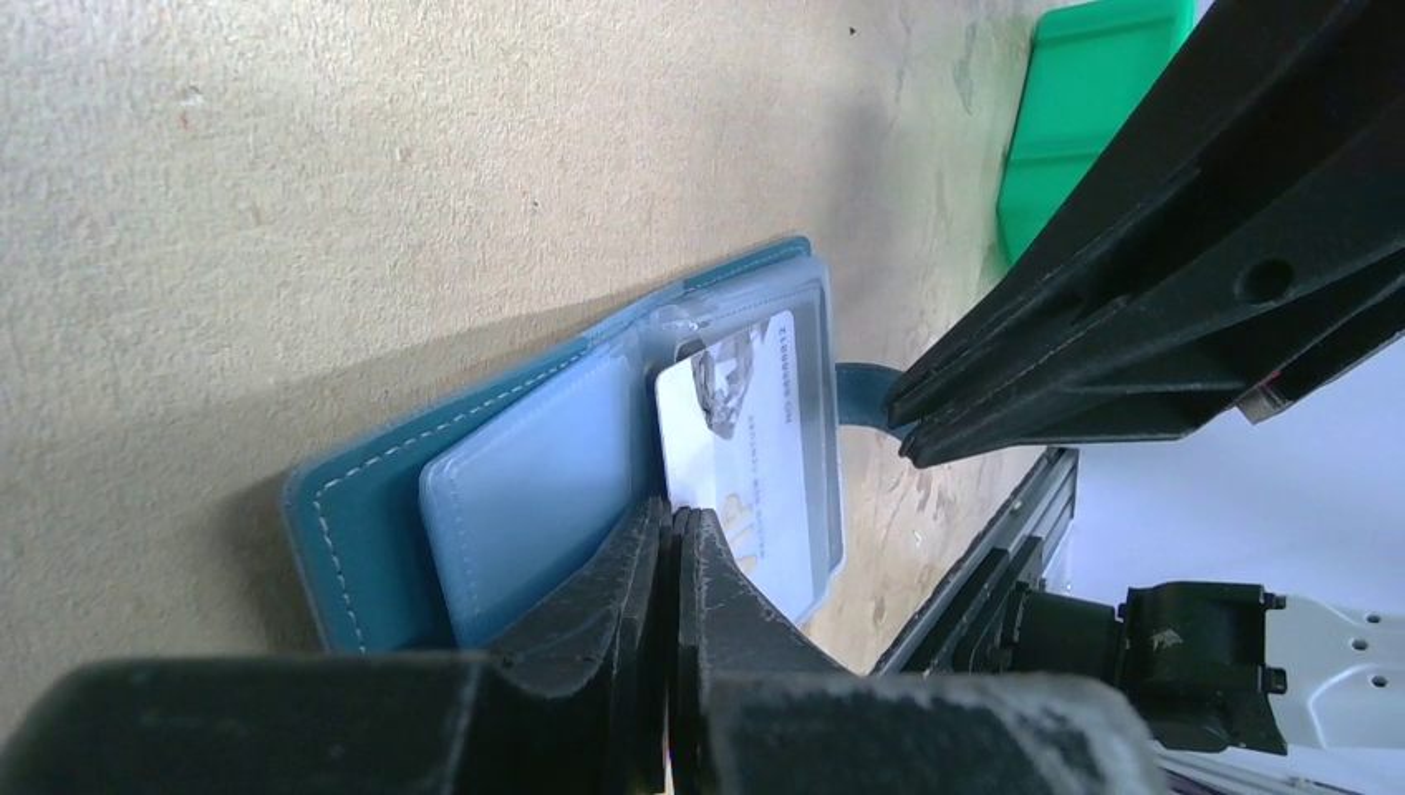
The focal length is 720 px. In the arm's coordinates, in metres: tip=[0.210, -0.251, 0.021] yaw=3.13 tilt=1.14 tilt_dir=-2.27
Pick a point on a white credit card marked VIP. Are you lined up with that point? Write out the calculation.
White credit card marked VIP: at (729, 401)
Where the gripper would land if lowered vertically: (618, 509)
Offset right in the image ≈ 0.016 m
Offset up in the image ≈ 0.024 m
Image right, in the arm's axes = (cos(yaw), sin(yaw)) = (cos(3.13), sin(3.13)) = (-1.000, 0.012)
Image up, in the arm's axes = (-sin(yaw), cos(yaw)) = (-0.012, -1.000)
Move = offset right · image right + offset up · image up = 0.016 · (-1.000, 0.012) + 0.024 · (-0.012, -1.000) = (-0.016, -0.024) m
Target = tip + move = (0.210, -0.251) + (-0.016, -0.024) = (0.194, -0.275) m
Distance to move = √((-0.016)² + (-0.024)²) = 0.029 m
Lined up (within 0.02 m)? 0.029 ≥ 0.02, so no
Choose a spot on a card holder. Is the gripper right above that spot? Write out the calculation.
Card holder: at (569, 467)
Where the gripper would land if lowered vertically: (618, 509)
Offset right in the image ≈ -0.028 m
Offset up in the image ≈ 0.015 m
Image right, in the arm's axes = (cos(yaw), sin(yaw)) = (cos(3.13), sin(3.13)) = (-1.000, 0.012)
Image up, in the arm's axes = (-sin(yaw), cos(yaw)) = (-0.012, -1.000)
Move = offset right · image right + offset up · image up = -0.028 · (-1.000, 0.012) + 0.015 · (-0.012, -1.000) = (0.028, -0.015) m
Target = tip + move = (0.210, -0.251) + (0.028, -0.015) = (0.238, -0.266) m
Distance to move = √(0.028² + (-0.015)²) = 0.032 m
Lined up (within 0.02 m)? 0.032 ≥ 0.02, so no
